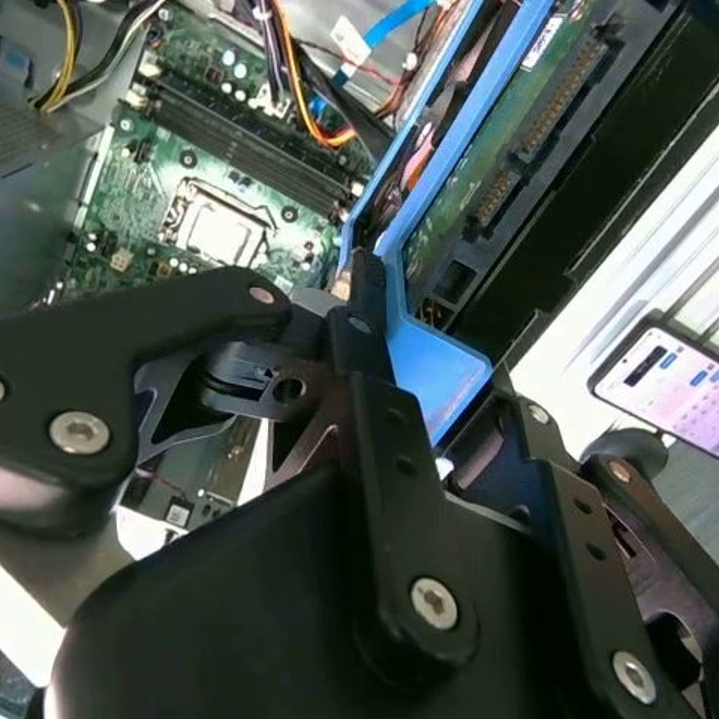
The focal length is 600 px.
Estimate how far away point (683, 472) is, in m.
1.695
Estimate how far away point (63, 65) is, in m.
0.342
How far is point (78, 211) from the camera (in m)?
0.423
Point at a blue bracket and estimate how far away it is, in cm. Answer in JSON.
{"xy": [429, 361], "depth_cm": 13.3}
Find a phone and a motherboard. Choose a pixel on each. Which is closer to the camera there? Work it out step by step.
Phone: pixel (688, 393), depth ≈ 48.8 cm
Motherboard: pixel (195, 187), depth ≈ 39.8 cm
Comparison: 39.8 < 48.8
Answer: motherboard
